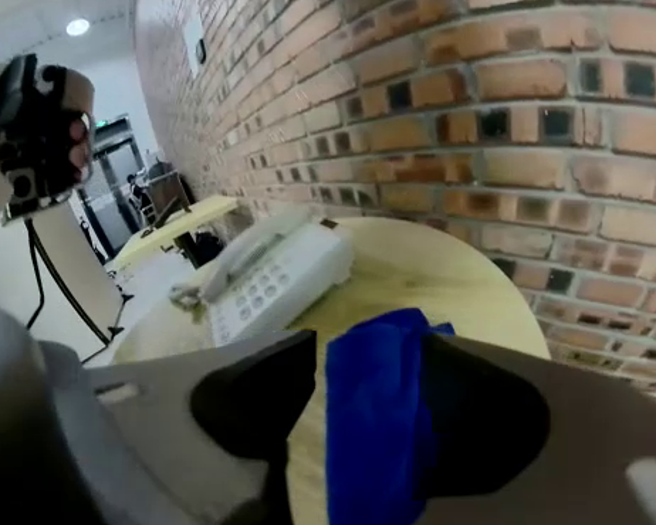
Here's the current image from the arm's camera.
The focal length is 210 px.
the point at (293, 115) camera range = 0.453 meters
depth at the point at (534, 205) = 0.207 meters
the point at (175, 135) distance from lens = 1.782 meters
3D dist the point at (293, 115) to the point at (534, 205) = 0.535 meters
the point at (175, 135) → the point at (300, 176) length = 2.187 meters
